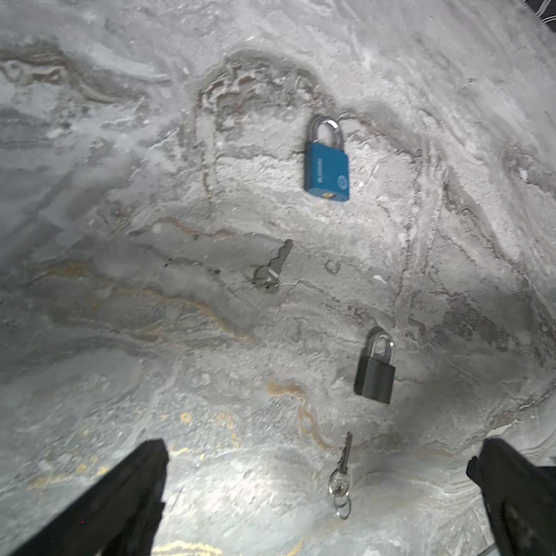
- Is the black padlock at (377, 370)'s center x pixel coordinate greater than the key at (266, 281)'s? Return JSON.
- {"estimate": "yes"}
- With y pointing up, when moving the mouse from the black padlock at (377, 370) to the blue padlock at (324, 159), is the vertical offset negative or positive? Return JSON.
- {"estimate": "positive"}
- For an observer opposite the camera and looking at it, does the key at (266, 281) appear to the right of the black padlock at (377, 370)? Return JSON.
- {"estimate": "yes"}
